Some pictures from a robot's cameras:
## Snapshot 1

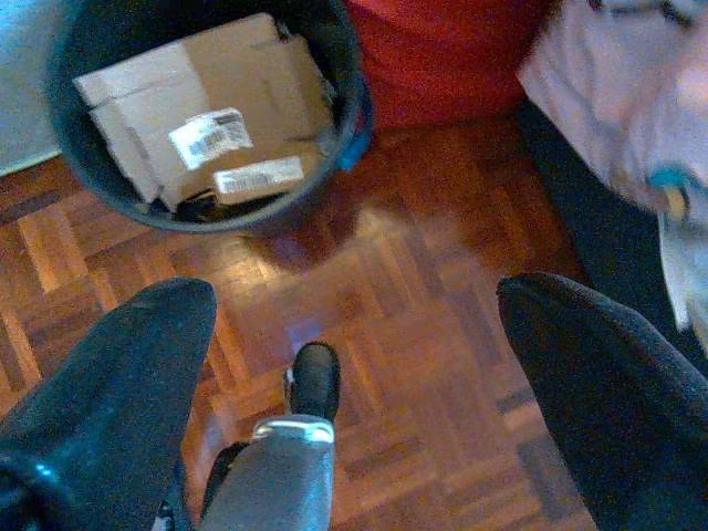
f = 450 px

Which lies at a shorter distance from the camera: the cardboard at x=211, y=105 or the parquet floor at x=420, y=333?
The cardboard.
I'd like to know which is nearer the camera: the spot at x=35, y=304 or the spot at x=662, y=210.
The spot at x=662, y=210.
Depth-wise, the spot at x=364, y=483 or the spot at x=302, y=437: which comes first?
The spot at x=302, y=437.
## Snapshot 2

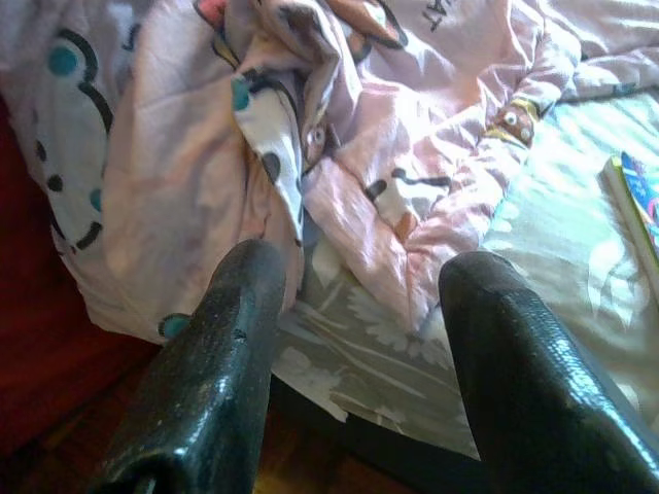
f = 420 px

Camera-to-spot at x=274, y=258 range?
9.4 centimetres.
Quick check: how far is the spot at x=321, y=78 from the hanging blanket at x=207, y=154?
10.4 centimetres.
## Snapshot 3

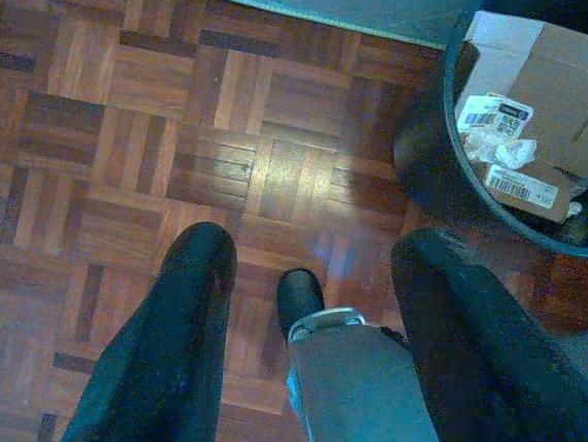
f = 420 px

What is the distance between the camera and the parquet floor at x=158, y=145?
65.6 centimetres.
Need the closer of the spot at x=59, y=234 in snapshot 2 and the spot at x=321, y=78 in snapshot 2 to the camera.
The spot at x=321, y=78 in snapshot 2.
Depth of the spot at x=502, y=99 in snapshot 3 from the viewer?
51.6 centimetres.
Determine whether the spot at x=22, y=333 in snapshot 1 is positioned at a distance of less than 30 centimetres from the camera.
No.
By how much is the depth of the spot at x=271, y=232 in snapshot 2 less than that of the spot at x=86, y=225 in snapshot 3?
32.9 centimetres.
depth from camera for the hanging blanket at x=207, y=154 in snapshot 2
31.9 centimetres.
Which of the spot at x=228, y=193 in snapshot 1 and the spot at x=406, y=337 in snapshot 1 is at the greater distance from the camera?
The spot at x=406, y=337 in snapshot 1.
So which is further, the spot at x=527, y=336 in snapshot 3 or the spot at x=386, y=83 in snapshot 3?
The spot at x=386, y=83 in snapshot 3.
